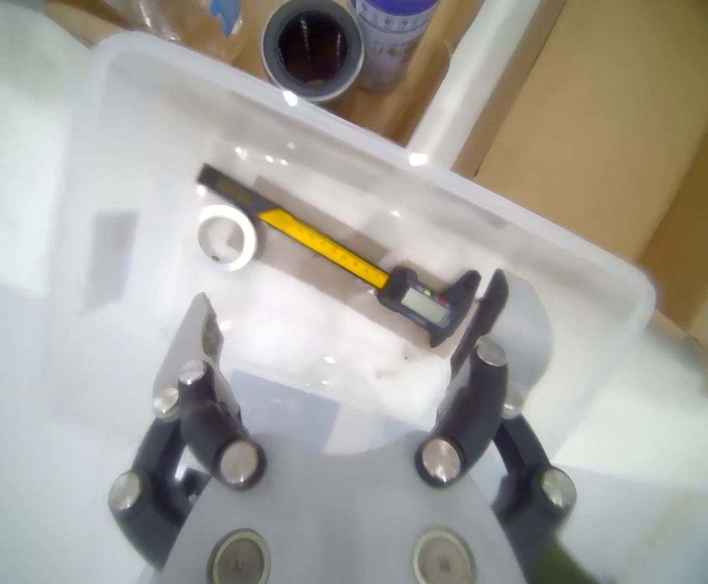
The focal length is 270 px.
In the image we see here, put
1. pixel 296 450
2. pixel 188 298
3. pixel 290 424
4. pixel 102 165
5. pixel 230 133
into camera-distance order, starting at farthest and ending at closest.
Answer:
pixel 290 424, pixel 188 298, pixel 230 133, pixel 102 165, pixel 296 450

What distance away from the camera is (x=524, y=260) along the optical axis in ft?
0.75

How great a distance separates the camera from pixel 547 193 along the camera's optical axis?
216 mm

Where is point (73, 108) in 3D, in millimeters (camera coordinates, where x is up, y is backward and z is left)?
(131, -183, 209)

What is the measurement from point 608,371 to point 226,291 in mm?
384

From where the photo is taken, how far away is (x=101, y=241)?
136mm

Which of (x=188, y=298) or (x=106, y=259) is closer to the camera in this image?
(x=106, y=259)

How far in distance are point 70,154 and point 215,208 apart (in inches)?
3.42

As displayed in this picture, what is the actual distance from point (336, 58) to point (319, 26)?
0.053 ft

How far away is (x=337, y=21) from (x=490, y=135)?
14.3 centimetres

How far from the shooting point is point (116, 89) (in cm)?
10.8

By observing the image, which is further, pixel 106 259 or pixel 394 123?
pixel 394 123

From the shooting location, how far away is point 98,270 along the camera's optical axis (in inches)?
5.55

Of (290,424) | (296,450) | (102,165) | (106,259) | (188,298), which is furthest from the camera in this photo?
(290,424)

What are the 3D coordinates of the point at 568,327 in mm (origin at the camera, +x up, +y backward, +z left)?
(-44, -246, -209)

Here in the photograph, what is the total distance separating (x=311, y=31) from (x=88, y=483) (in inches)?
18.34

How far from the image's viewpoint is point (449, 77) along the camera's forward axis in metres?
0.19

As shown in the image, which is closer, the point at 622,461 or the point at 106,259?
the point at 106,259

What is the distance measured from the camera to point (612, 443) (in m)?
0.28

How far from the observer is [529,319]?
3.34 inches

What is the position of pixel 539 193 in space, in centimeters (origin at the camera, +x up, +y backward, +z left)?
(7.2, -21.5, -15.7)

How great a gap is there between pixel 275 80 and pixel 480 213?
11.9cm

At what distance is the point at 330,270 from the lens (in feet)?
0.72
